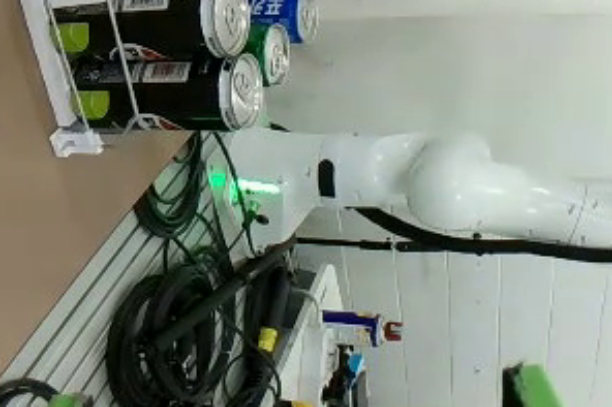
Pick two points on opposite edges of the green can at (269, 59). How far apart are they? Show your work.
Real size ≈ 4.7 cm
Endpoints: (266, 26), (272, 86)
Size in pixels = √((272 - 266)² + (86 - 26)²) = 60 px
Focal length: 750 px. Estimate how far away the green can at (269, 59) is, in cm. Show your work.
Distance = focal length × real size / size in pixels = 750 × 4.7 / 60 = 58.8 cm
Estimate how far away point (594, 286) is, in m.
2.452
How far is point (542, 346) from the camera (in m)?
2.664
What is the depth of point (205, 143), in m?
1.076
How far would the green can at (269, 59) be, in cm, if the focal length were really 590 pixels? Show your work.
Distance = focal length × real size / size in pixels = 590 × 4.7 / 60 = 46.2 cm
